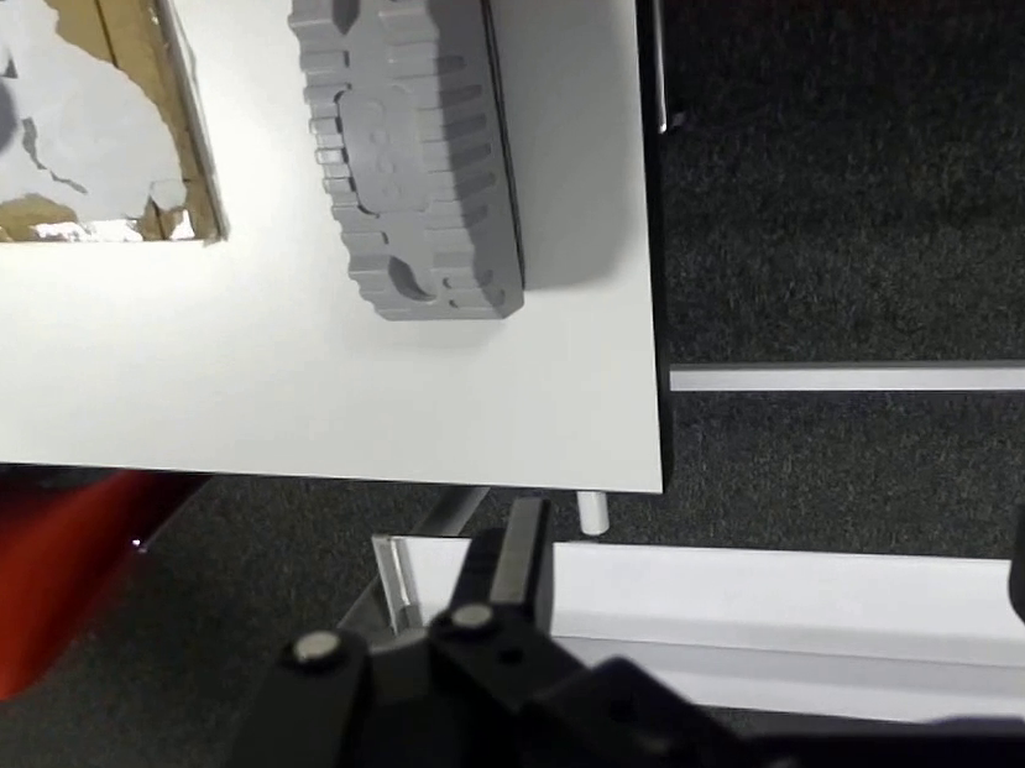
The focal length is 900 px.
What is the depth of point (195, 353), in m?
0.421
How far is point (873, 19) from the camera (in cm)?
97.1
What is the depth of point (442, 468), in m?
0.423
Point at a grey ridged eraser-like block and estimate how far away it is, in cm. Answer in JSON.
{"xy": [397, 48], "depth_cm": 28.4}
